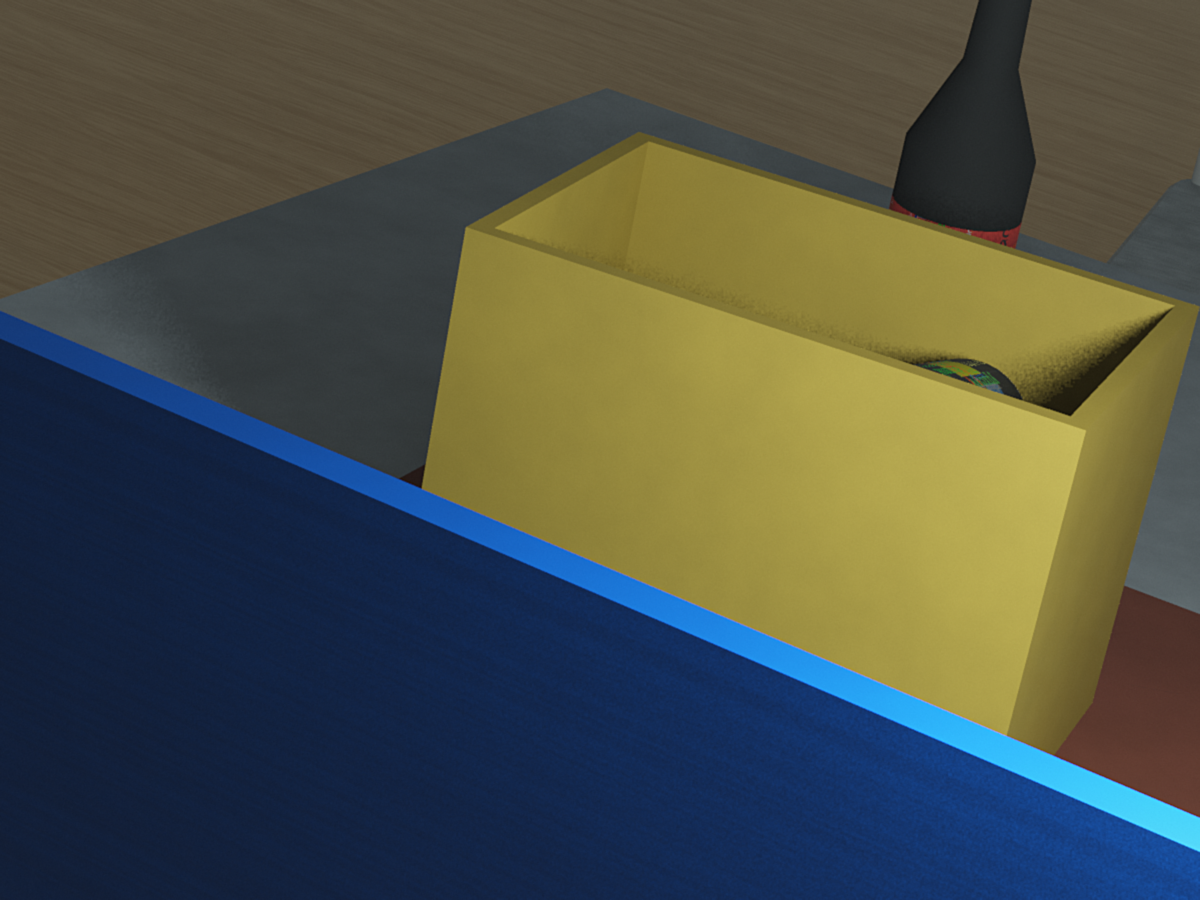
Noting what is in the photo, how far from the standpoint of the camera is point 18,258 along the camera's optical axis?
3650 mm

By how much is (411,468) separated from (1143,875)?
803 mm

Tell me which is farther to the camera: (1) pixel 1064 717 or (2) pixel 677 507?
(1) pixel 1064 717

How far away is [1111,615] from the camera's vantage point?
1.586 m

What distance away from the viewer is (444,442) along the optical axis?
1494mm

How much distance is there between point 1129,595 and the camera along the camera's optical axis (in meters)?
1.747

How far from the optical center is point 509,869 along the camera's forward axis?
1.116 m

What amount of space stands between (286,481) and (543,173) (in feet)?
3.676

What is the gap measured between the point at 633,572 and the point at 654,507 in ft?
0.116

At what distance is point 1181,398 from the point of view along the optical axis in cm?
203.8

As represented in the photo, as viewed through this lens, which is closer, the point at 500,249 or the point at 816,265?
the point at 500,249

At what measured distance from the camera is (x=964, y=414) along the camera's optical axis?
4.529 ft

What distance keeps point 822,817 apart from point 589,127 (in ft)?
4.392

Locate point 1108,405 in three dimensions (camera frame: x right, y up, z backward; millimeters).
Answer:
(223, 19, -1391)

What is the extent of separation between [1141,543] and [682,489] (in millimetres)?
458

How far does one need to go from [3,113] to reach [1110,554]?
279.7 cm

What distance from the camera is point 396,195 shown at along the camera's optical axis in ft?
6.974

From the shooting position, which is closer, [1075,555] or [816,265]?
[1075,555]

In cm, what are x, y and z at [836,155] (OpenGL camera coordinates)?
(33.8, 42.1, -453.9)

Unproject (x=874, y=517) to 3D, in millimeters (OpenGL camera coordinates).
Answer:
(122, -30, -1413)

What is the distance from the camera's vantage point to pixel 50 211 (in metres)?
3.802
